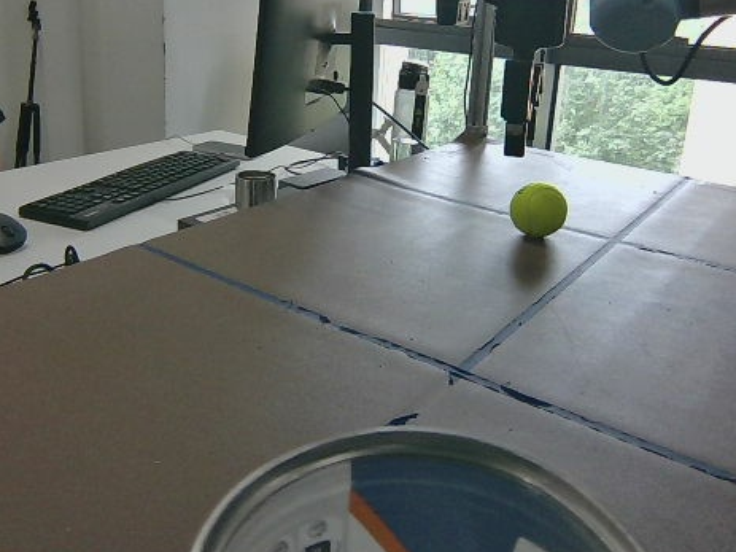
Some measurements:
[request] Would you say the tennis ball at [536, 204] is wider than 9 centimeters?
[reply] no
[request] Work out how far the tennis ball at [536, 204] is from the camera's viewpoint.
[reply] 34.5 inches
